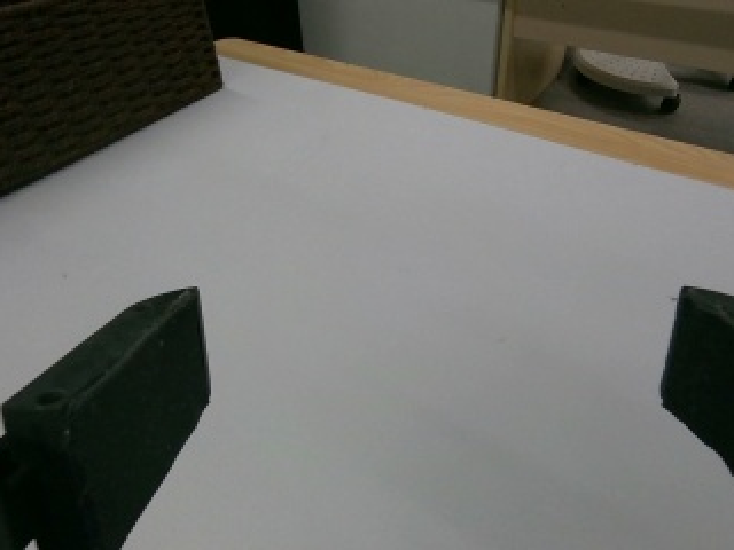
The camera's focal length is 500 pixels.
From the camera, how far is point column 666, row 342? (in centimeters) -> 26.1 cm
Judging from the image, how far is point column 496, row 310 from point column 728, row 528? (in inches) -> 5.7 in
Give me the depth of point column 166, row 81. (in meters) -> 0.490 m
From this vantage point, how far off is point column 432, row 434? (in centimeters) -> 23.6 cm
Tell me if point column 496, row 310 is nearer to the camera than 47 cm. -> Yes
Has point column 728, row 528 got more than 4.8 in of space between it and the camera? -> Yes
